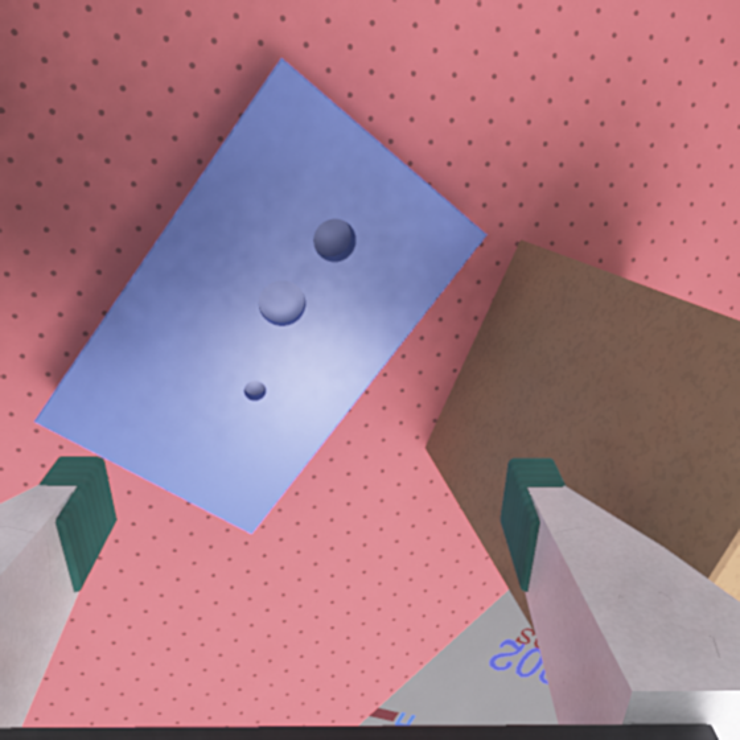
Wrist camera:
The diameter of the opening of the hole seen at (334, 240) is 0.013 m.
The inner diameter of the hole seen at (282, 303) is 0.014 m.
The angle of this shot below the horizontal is 67°.
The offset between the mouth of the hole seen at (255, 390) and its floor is 0.005 m.
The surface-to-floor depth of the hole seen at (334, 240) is 0.009 m.
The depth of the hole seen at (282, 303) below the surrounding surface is 0.004 m.
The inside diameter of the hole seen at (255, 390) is 0.007 m.
